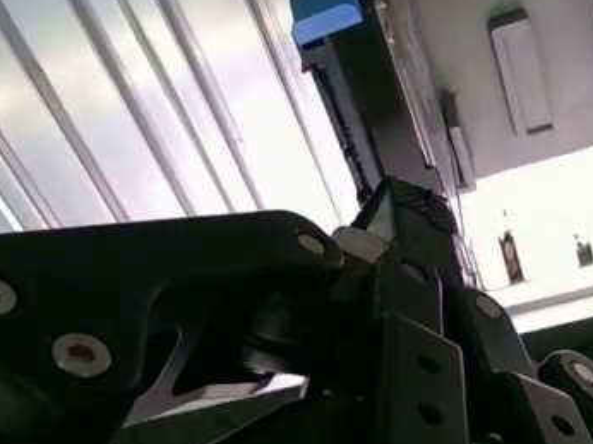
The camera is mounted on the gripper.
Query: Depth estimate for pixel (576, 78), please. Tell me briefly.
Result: About 0.309 m.
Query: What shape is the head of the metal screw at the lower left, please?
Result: Round
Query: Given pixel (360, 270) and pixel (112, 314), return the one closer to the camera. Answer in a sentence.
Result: Pixel (112, 314) is closer.
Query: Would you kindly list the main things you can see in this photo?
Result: In view are a black gripper with metal screws, a bright slatted surface, a blue object at the top, a white wall fixture and small bottle-like items on a ledge.
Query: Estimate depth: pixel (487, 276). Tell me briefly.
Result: Around 0.382 m.
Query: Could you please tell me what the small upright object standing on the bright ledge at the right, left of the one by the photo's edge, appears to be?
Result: A dark bottle
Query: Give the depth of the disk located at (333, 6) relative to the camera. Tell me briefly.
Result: Roughly 0.158 m from the viewpoint.
